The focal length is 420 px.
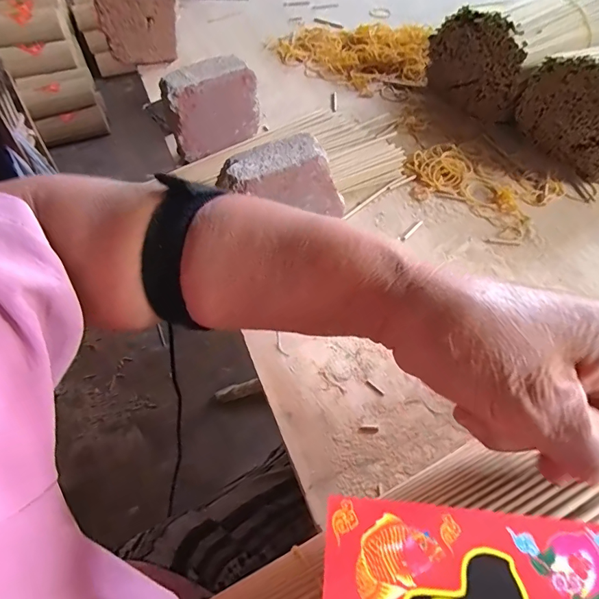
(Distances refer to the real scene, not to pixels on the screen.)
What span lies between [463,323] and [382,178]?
38.4cm

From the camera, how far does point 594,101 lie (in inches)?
18.34

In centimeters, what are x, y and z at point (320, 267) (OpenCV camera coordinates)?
(0.9, -1.4, 18.3)

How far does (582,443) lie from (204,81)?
47.7cm

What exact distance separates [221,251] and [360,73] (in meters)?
0.609

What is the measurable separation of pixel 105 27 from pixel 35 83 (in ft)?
4.868

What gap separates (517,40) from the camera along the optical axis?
1.709ft

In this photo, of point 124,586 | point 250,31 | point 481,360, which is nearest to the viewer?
point 481,360

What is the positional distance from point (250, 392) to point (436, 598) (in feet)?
3.369

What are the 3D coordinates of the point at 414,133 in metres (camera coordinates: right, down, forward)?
(0.159, -0.228, 0.572)

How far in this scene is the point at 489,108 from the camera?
57.2 cm

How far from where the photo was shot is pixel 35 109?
177.3cm

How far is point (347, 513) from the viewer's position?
15.8 cm

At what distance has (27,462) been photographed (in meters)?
0.198

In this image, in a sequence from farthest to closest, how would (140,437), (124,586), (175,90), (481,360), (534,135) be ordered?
(140,437), (534,135), (175,90), (124,586), (481,360)

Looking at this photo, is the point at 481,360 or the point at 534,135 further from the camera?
the point at 534,135

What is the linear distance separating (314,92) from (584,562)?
647 millimetres

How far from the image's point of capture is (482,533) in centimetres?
15.8

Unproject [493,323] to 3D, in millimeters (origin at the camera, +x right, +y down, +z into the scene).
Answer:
(69, 8, 149)

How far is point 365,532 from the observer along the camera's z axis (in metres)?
0.155

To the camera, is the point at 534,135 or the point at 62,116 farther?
the point at 62,116

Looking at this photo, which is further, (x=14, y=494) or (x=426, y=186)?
(x=426, y=186)

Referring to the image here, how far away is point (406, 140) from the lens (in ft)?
1.833
